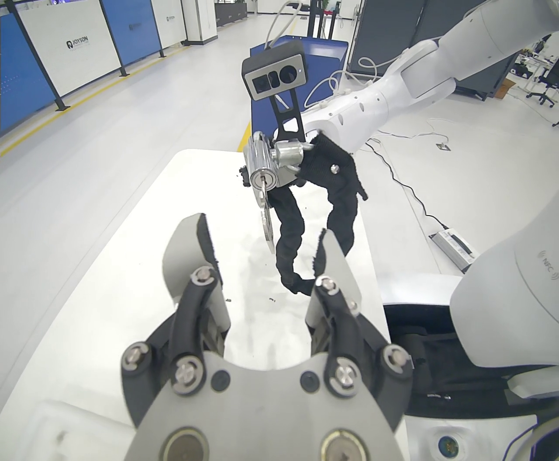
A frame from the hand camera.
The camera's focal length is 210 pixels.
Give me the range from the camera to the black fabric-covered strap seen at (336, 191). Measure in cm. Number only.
16.3
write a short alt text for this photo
A two-fingered gripper over a table faces another robot arm holding a lock with a black fabric-covered loop.
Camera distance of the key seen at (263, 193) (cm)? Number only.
13.8
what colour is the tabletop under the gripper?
white
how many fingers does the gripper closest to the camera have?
two
